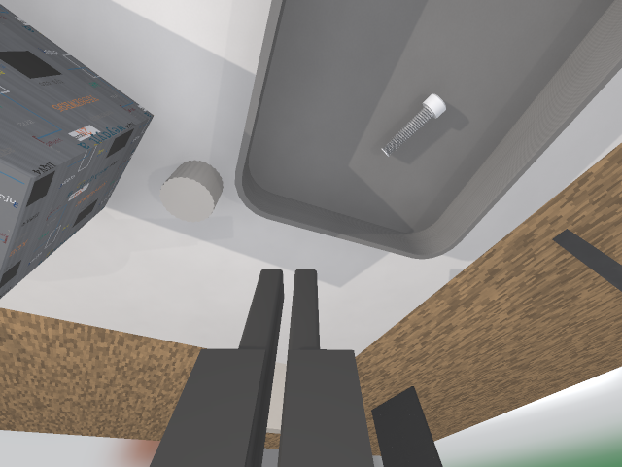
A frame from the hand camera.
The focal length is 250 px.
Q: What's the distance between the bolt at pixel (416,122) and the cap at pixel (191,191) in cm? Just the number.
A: 14.2
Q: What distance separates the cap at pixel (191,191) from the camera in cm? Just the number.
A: 15.1
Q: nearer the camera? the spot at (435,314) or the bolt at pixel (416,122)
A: bolt at pixel (416,122)
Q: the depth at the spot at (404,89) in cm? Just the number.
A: 14.6
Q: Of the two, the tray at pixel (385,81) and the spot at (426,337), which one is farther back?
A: spot at (426,337)
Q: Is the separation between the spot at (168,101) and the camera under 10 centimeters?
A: no
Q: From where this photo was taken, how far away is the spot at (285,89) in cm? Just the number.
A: 14.2
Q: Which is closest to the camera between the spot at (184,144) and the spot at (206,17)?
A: spot at (206,17)
